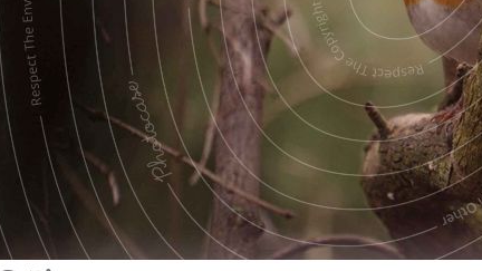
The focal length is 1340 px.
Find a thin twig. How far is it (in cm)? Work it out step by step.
Pixel: (184, 161)
Opposite edges: (73, 100), (293, 216)
Apparent size = √((293 - 73)² + (216 - 100)²) = 249 px
Actual size ≈ 17.3 cm
Depth = focal length · actual size / apparent size = 1340 · 17.3 / 249 = 93.1 cm
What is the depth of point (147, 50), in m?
0.925
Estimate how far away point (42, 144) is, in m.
0.922
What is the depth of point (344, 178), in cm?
94.5
